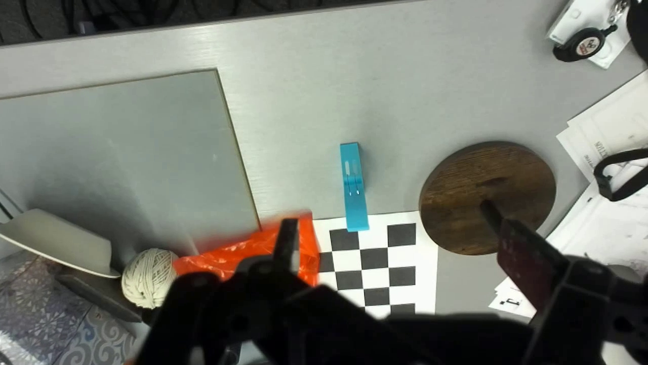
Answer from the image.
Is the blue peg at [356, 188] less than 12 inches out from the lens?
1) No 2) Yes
1)
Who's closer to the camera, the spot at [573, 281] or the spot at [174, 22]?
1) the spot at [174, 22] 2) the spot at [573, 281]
2)
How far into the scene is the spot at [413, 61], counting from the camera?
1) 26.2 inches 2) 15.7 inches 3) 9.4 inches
2)
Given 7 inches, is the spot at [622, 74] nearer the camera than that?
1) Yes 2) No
2)
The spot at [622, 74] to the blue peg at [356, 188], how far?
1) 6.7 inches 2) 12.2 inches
2)
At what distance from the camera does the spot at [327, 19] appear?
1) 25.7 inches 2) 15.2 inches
2)
